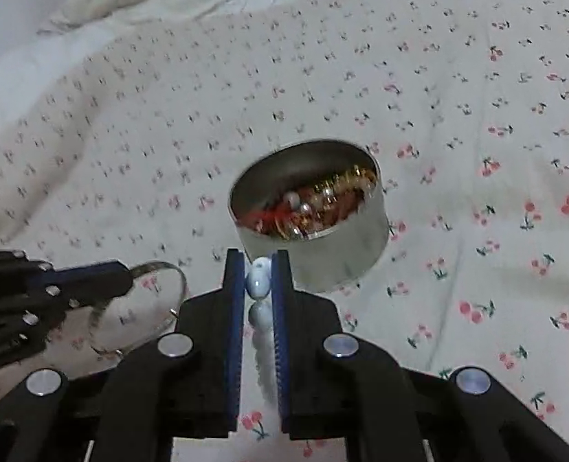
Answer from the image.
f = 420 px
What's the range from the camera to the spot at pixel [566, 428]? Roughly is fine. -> About 0.14 meters.
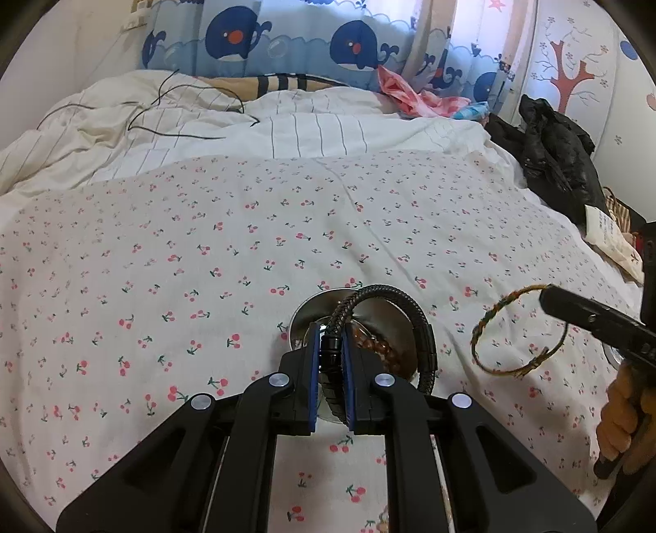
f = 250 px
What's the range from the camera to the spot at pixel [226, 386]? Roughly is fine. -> About 0.16 meters.
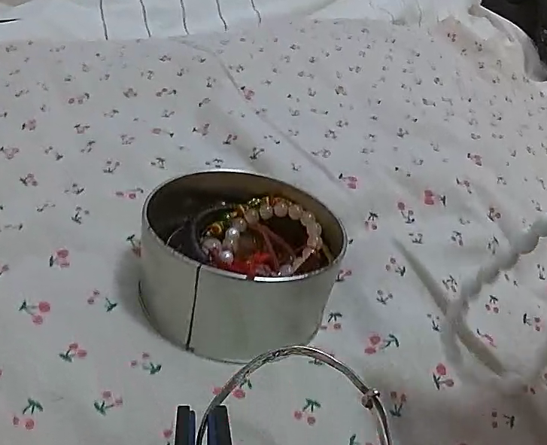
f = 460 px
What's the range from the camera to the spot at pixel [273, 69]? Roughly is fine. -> About 0.47 meters.
